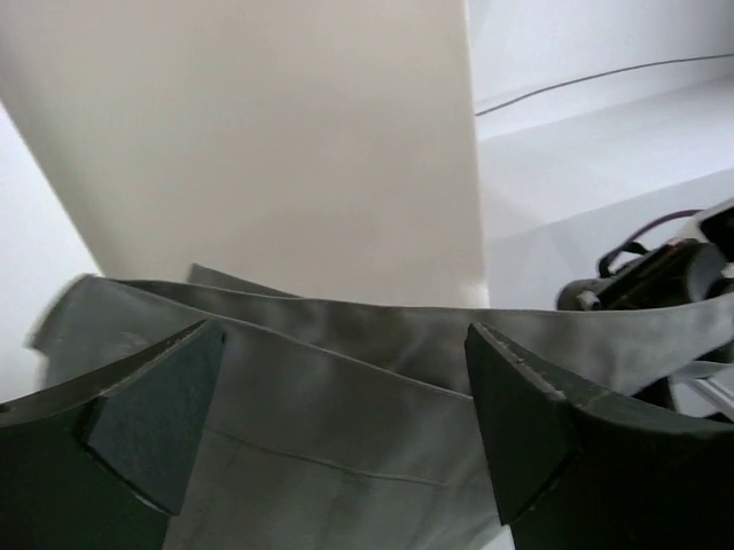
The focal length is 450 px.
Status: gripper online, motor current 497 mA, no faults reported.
I'd like to know which is nearer the camera: the point @ column 345, row 435 or the surface at column 535, row 83.
=> point @ column 345, row 435
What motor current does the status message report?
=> The reported motor current is 497 mA.
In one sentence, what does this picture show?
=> It shows a close view of dark grey fabric at a robot gripper, in front of a cream panel and white surfaces.
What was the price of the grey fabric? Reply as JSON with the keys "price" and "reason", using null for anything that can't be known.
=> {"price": null, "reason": "The photo doesn't show what the fabric cost."}
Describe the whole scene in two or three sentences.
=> Two dark gripper fingers reach in from the lower corners, with a piece of dark grey fabric spread out around and behind them. A plain cream-coloured panel stands behind the fabric, against white surroundings. On the right there is some black equipment with a cable, partly covered by the fabric.
